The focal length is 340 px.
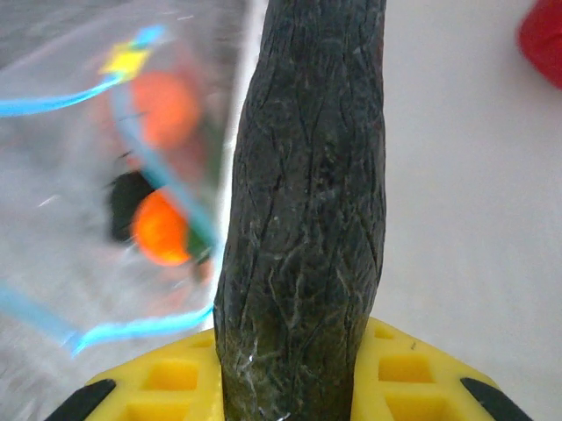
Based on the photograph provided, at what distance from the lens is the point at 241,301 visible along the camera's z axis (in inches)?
2.34

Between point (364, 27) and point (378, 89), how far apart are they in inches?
0.46

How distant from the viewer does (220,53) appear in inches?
12.89

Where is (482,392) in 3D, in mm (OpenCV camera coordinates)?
(34, 31, 58)

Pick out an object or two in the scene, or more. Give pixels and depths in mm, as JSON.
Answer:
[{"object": "cucumber", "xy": [303, 193], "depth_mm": 59}]

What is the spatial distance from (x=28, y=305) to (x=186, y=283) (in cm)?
23.7

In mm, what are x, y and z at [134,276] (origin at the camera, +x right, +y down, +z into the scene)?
(-153, 69, 355)

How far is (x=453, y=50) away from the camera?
0.818 feet

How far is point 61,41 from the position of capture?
0.410 metres

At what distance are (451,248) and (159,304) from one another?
0.894ft

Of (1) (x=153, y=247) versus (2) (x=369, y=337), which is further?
(1) (x=153, y=247)

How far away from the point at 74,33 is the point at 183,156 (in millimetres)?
226

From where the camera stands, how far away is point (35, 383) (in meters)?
0.404

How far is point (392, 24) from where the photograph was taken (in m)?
0.266

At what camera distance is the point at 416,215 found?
0.840 feet

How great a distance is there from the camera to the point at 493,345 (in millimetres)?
235

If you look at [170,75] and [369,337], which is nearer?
[369,337]

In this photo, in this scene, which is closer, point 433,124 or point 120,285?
point 433,124
